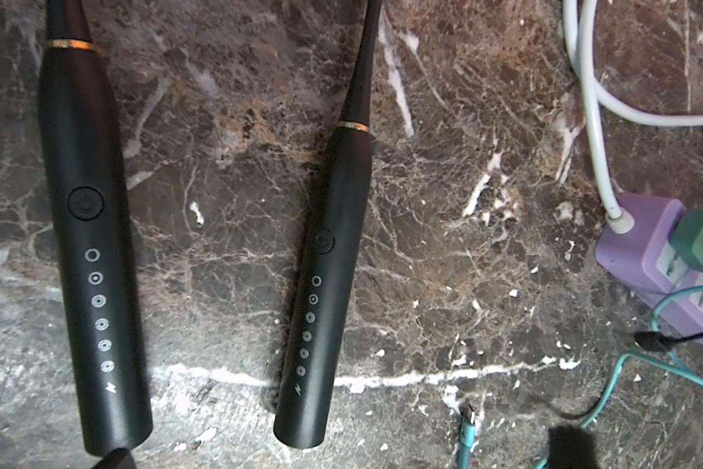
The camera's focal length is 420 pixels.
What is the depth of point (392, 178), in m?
0.21
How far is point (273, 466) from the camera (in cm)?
21.0
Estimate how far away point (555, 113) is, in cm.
25.0
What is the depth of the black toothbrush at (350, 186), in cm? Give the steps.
Actual size ≈ 2.2 cm
Edges: (318, 181), (369, 190)
Size in pixels = √((369 - 318)² + (190 - 181)²) = 52 px
Depth = focal length · actual size / size in pixels = 420 · 2.2 / 52 = 17.8 cm
